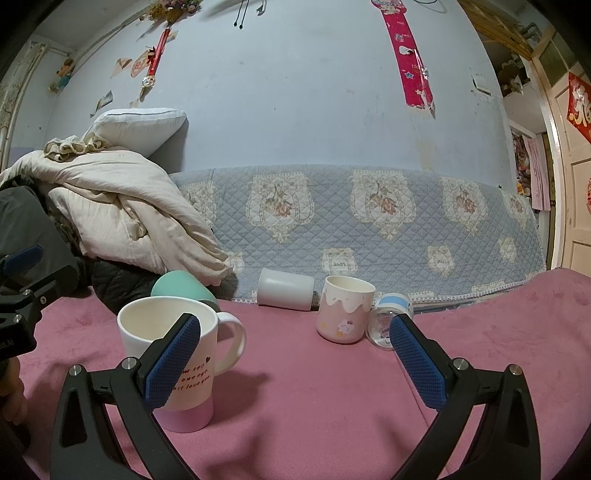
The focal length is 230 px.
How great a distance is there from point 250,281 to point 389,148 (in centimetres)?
59.7

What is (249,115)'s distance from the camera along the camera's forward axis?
698 mm

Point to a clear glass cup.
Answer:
(388, 321)

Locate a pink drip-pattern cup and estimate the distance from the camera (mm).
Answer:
[345,308], 316 mm

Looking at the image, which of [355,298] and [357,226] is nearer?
[355,298]

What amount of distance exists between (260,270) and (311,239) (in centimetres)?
15.6

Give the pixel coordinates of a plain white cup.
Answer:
(286, 289)

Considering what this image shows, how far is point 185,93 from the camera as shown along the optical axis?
712 mm

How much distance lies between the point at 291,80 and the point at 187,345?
2.851 feet

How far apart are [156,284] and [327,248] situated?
1.368 feet

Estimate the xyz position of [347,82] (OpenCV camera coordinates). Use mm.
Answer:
(185, -592, 636)

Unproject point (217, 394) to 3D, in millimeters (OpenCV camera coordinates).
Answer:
(-82, 153, 192)

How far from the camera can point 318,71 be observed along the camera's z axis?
2.103 ft

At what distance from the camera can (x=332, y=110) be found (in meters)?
0.660

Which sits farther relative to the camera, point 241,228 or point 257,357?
point 241,228

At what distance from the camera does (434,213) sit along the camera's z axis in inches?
22.10

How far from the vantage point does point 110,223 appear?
327mm

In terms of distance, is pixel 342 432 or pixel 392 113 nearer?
pixel 342 432

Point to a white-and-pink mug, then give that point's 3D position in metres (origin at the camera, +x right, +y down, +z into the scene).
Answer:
(200,357), at (-0.063, 0.072, 0.129)

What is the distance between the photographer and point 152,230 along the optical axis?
0.385 meters

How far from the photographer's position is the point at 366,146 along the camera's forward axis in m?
0.663
